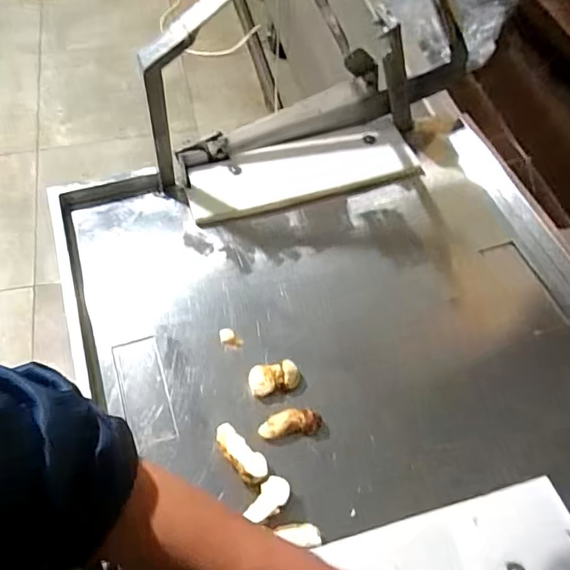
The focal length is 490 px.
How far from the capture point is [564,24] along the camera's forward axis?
148.9 cm

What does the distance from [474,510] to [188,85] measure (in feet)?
6.38

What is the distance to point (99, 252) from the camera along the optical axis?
618 millimetres

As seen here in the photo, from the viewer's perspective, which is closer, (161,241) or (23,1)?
(161,241)

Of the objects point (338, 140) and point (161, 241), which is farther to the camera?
point (338, 140)

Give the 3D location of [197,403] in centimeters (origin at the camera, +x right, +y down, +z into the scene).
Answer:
(-9.9, 13.0, 52.3)

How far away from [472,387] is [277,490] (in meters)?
0.26

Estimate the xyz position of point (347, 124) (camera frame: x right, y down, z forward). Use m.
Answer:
(0.083, -0.237, 0.760)

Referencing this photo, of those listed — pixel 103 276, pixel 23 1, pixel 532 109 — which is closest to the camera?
pixel 103 276

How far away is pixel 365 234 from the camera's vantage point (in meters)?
0.67

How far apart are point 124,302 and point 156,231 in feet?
0.37

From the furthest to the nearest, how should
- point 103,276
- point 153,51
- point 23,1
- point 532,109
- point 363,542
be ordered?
point 23,1 → point 532,109 → point 103,276 → point 153,51 → point 363,542

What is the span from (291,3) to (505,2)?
0.75m

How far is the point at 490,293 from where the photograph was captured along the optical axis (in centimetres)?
63.6

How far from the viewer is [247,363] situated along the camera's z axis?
55.0 centimetres

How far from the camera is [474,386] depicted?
59.4cm

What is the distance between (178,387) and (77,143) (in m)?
1.54

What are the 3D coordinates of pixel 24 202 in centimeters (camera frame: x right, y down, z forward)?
(-88.7, -27.9, 154.0)

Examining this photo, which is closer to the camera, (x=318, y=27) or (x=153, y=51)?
(x=153, y=51)

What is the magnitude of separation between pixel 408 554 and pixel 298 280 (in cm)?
31.0

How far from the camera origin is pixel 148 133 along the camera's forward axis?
5.894 feet

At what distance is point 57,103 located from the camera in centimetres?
191.3

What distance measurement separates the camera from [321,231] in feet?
2.18
